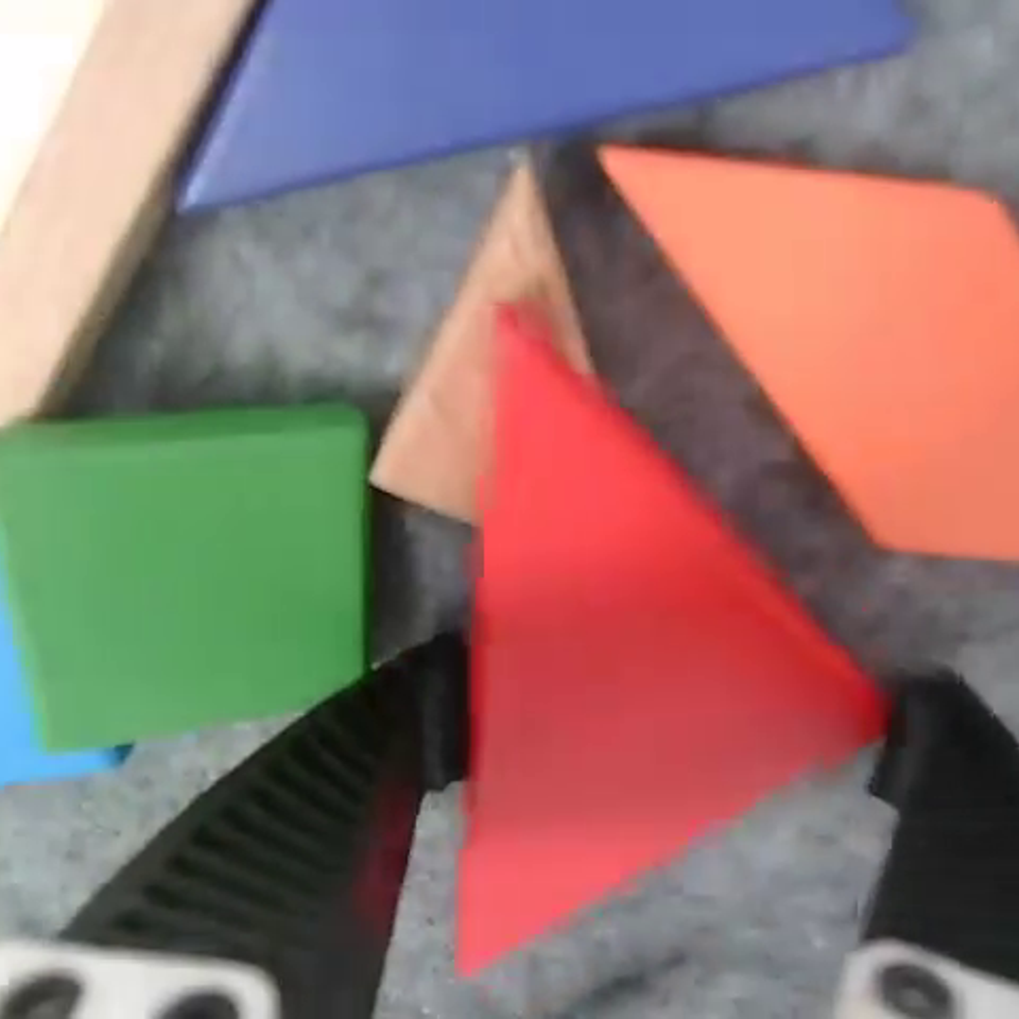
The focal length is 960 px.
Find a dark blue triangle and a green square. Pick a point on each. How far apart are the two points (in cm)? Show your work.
Dark blue triangle: pixel (519, 75), depth ~ 8.1 cm
Green square: pixel (179, 563), depth ~ 9.9 cm
Difference in the image plane ~ 5.5 cm
Depth difference = 9.9 - 8.1 = 1.8 cm
Distance = sqrt(difference in the image plane**2 + depth difference**2) = sqrt(5.5**2 + 1.8**2) = 5.8 cm
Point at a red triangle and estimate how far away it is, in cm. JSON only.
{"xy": [625, 616], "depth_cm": 10.4}
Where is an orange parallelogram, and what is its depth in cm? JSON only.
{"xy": [901, 351], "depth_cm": 9.0}
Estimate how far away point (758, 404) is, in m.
0.103
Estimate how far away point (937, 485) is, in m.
0.096
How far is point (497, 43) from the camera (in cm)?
8.0
